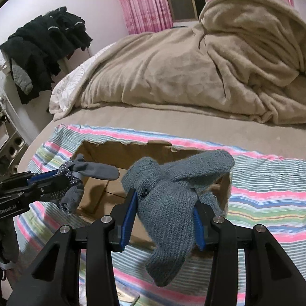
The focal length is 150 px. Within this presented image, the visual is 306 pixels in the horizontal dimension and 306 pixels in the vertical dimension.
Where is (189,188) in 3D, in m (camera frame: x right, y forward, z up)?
(0.029, 0.113, -0.029)

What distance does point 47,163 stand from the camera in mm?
368

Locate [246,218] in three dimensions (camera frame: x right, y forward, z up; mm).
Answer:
(133, 161, -94)

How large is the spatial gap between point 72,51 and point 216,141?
5.898ft

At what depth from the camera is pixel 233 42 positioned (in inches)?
9.78

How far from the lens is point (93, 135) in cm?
35.8

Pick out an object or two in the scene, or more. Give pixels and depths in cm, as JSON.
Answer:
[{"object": "knitted sock", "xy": [169, 202], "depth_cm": 9.4}]

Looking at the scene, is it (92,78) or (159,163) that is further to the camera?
(92,78)

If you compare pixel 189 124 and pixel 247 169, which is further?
pixel 189 124

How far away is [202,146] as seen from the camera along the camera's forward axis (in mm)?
259

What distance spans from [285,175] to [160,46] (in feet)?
1.765

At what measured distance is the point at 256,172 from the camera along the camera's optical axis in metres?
0.207

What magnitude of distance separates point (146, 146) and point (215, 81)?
0.262m

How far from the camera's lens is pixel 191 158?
0.130 m

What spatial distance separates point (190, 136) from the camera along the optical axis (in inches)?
13.20

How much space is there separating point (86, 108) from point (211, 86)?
0.520m

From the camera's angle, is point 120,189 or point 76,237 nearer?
point 76,237

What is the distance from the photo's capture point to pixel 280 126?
28.9 cm
